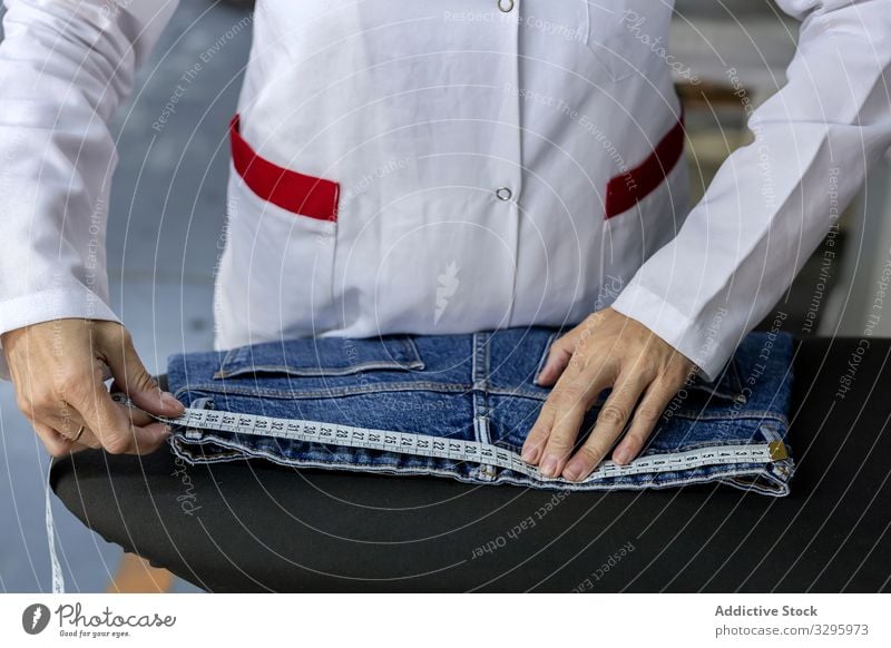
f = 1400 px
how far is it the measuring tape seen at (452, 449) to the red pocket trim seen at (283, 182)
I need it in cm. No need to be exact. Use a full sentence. The distance of the measuring tape seen at (452, 449) from the red pocket trim seen at (283, 182) is about 24 cm.
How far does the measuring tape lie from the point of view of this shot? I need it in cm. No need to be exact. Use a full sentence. From where the picture was taken, the measuring tape is about 87 cm away.
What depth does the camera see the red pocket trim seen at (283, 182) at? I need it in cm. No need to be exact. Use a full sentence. From where the picture was taken, the red pocket trim seen at (283, 182) is about 98 cm away.
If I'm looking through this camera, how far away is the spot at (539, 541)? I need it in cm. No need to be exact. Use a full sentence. The spot at (539, 541) is at a depth of 83 cm.
